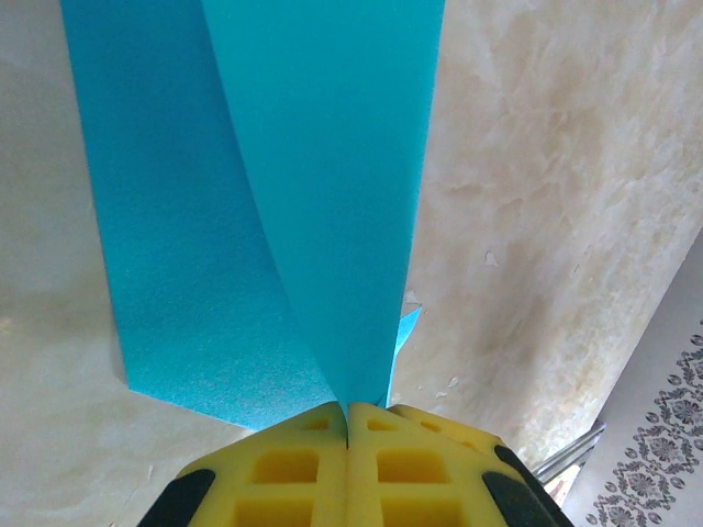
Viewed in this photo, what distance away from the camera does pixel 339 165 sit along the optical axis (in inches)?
4.52

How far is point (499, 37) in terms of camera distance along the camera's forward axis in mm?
144

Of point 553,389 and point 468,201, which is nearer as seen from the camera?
point 468,201

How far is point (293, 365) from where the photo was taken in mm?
135

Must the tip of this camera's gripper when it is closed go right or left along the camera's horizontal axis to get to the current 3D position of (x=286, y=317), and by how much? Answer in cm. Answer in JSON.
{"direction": "left", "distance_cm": 1.8}

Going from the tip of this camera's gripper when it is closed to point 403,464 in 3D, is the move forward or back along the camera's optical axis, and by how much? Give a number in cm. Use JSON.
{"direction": "back", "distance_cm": 2.1}

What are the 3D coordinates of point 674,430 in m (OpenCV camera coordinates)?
(0.429, 0.212, 0.554)

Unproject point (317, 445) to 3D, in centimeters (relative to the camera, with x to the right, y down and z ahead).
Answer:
(-0.4, 3.0, 7.2)

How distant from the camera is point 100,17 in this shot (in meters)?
0.07

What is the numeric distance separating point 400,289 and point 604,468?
641 millimetres

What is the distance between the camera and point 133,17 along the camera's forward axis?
0.08m

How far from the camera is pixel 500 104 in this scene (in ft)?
0.52

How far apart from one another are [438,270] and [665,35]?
0.604ft

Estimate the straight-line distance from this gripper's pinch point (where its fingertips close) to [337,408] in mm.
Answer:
10

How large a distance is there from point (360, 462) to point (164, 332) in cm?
6.4

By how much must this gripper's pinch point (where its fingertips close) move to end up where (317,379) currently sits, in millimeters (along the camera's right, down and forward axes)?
(-10, 3, 50)

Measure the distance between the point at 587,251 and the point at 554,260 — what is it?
48 mm

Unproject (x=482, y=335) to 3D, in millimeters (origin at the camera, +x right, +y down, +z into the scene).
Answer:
(74, 37, 232)

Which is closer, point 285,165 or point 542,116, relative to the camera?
point 285,165

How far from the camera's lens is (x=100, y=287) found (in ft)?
0.31

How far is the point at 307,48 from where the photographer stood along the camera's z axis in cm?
9.7

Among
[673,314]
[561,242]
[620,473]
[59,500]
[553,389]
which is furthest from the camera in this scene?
[620,473]

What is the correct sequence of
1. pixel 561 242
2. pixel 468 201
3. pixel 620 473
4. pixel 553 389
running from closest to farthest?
pixel 468 201
pixel 561 242
pixel 553 389
pixel 620 473

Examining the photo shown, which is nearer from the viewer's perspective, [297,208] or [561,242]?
[297,208]

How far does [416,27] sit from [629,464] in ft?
2.27

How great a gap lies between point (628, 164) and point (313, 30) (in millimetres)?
251

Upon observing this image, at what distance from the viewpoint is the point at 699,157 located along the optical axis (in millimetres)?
363
